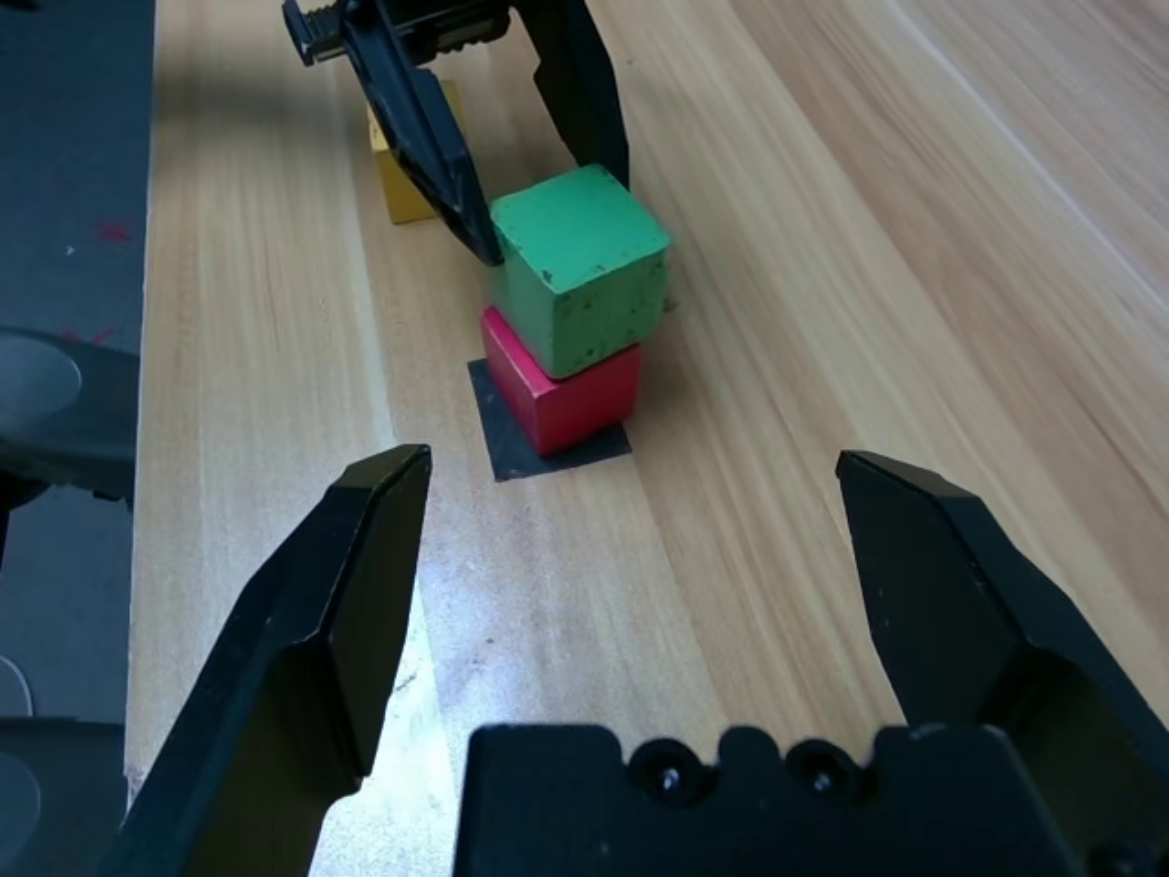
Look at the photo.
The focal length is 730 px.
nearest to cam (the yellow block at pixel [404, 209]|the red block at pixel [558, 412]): the red block
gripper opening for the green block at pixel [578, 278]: 6 centimetres
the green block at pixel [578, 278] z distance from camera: 20 centimetres
